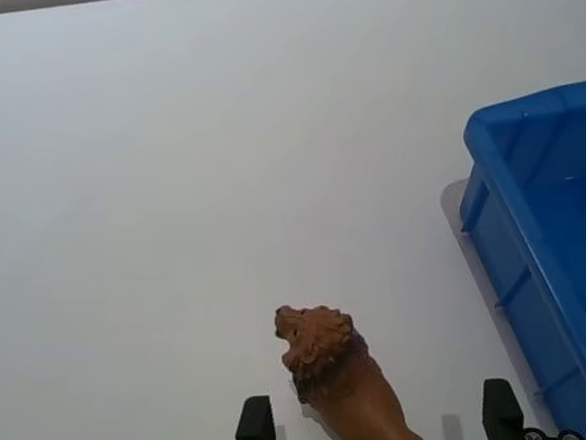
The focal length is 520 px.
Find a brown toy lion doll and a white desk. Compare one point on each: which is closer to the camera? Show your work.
Brown toy lion doll: at (353, 402), depth: about 19.0 cm
White desk: at (108, 185), depth: about 29.6 cm
Comparison: 19.0 < 29.6
Closer to the camera: brown toy lion doll
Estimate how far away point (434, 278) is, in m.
0.279
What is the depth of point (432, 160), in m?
0.317
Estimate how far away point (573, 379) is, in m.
0.211
